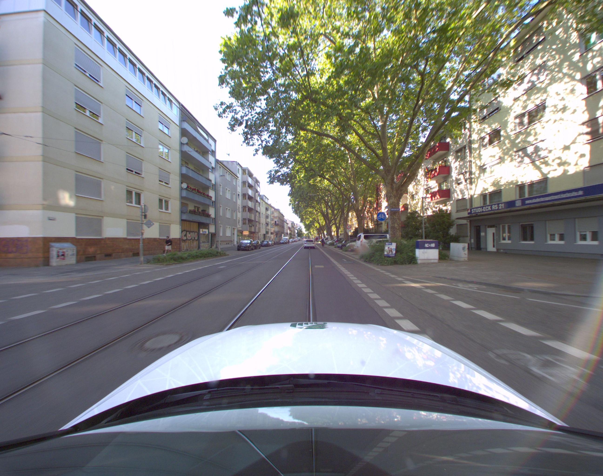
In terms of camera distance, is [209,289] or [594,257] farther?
[594,257]

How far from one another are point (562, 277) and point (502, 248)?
1431 cm

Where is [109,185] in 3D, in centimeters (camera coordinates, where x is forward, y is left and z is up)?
(1713, 1492, 387)

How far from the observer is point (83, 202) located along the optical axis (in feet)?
49.5

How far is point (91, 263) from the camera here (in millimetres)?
14995

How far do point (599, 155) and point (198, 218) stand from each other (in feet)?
116

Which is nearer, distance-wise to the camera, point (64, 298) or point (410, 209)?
point (64, 298)

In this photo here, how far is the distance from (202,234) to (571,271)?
1379 inches

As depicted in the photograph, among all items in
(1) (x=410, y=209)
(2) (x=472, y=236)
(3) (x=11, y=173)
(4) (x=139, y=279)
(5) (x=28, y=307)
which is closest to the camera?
(5) (x=28, y=307)

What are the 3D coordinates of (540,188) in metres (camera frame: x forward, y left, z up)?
(17.01, -17.66, 3.61)

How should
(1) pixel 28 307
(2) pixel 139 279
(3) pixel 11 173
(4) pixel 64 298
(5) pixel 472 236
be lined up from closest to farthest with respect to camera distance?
(1) pixel 28 307
(4) pixel 64 298
(2) pixel 139 279
(3) pixel 11 173
(5) pixel 472 236

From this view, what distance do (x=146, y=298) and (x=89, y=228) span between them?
14.4m

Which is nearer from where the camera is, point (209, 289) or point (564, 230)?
point (209, 289)

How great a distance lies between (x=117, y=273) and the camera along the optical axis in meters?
10.8

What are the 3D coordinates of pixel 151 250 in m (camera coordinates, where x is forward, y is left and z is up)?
(21.48, 14.72, -1.34)

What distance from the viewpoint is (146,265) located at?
1399 cm

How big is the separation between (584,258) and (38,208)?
104ft

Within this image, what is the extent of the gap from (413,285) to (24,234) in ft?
66.8

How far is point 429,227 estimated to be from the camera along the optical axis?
25.0 metres

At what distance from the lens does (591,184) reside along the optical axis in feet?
40.3

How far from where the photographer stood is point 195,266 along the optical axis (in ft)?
44.2

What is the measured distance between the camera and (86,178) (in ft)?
50.8

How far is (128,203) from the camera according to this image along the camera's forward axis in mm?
19459
